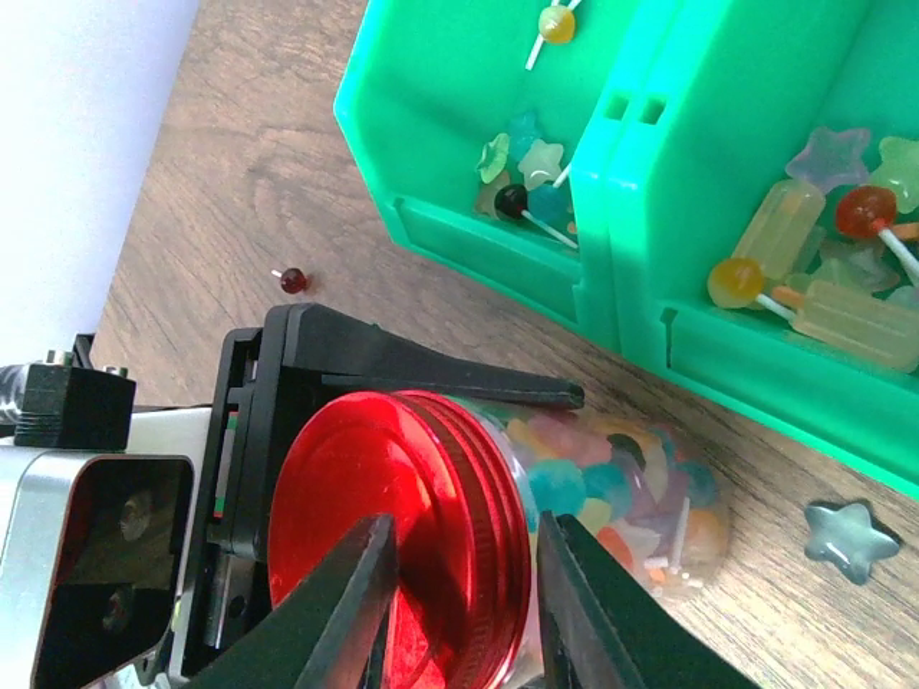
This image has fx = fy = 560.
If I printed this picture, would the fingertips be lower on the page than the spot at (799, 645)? No.
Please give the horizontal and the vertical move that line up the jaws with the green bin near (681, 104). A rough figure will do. Move 5 centimeters to the right and 7 centimeters up to align with the green bin.
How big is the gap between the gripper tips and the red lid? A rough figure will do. Roughly 2 centimeters.
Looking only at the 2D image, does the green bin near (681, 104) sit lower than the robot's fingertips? No.
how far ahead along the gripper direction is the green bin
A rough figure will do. Roughly 6 centimeters ahead of the tips.
